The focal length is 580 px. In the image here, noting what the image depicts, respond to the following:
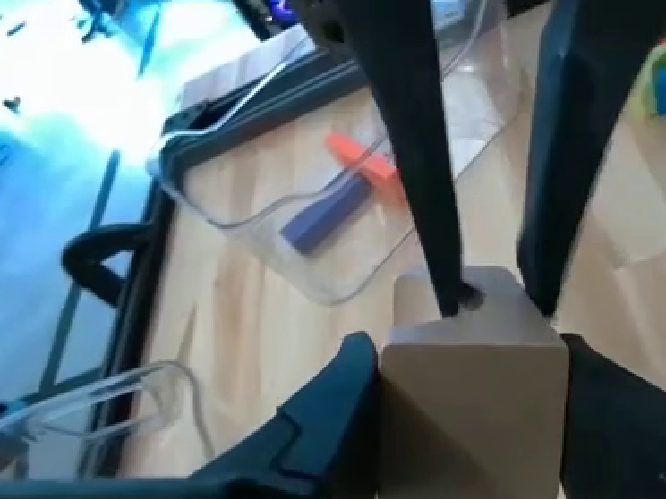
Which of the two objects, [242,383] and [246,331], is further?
[246,331]

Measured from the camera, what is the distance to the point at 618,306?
30.2 centimetres

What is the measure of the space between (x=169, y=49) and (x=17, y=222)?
3.938 ft

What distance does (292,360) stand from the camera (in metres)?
0.402

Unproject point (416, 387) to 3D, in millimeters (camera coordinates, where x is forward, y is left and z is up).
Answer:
(89, -13, -21)

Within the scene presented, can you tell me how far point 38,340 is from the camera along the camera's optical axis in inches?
84.88

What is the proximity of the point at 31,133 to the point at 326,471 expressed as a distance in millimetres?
3945

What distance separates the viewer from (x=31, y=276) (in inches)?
97.78

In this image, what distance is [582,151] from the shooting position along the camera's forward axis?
10.4 centimetres

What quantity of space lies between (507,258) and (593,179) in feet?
0.860

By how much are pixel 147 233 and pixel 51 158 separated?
2.953 m

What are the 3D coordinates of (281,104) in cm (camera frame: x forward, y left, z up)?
(58.4, 4.8, 14.2)

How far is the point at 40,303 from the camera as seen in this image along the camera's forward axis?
7.591ft

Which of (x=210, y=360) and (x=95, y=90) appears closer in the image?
(x=210, y=360)

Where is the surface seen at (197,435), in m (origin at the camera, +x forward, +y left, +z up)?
(0.403, 0.090, -0.126)

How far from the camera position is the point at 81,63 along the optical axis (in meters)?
3.886

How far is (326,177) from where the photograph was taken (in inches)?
19.93

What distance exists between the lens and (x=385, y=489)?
0.092m

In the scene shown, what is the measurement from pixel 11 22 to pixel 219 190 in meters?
4.484

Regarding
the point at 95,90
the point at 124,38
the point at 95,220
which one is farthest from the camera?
the point at 124,38

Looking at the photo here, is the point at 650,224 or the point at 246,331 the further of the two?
the point at 246,331

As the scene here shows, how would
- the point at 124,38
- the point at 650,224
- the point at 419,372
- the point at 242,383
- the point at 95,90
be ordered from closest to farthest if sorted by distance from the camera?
the point at 419,372, the point at 650,224, the point at 242,383, the point at 95,90, the point at 124,38

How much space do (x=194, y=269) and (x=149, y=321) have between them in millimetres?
57
